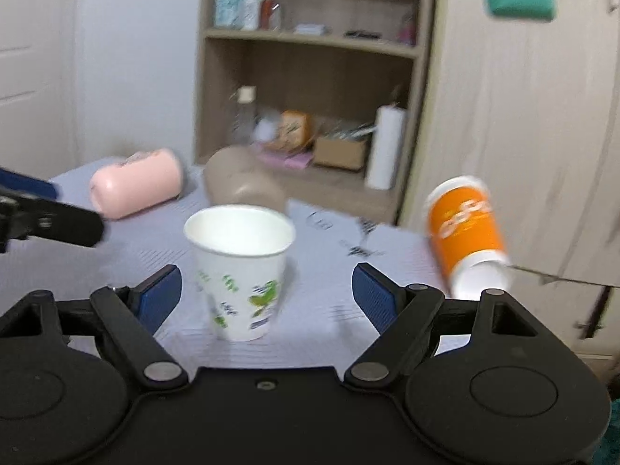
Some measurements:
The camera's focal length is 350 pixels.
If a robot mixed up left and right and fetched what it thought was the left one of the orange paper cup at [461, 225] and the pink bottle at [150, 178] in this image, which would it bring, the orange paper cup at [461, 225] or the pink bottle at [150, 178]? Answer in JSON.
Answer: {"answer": "the orange paper cup"}
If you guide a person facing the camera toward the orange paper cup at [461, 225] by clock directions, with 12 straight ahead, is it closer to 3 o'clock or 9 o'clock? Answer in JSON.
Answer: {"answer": "9 o'clock"}
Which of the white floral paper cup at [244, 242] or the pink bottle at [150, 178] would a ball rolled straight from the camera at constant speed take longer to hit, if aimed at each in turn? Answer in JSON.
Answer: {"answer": "the pink bottle"}
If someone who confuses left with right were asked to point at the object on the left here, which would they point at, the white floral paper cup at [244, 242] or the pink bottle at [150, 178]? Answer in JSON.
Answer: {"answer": "the white floral paper cup"}
